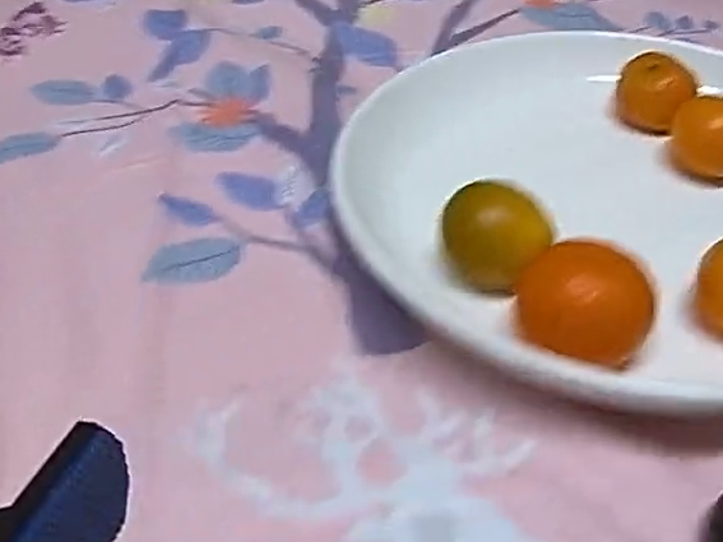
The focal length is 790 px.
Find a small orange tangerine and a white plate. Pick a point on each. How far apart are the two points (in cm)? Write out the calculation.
Small orange tangerine: pixel (583, 299), depth ~ 23.1 cm
White plate: pixel (513, 109), depth ~ 38.2 cm
Gap in the image plane ~ 7.7 cm
Depth gap = 38.2 - 23.1 = 15.1 cm
Distance = sqrt(gap in the image plane**2 + depth gap**2) = sqrt(7.7**2 + 15.1**2) = 16.9 cm
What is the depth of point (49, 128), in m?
0.368
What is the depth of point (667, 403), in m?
0.222
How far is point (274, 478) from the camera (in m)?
0.223
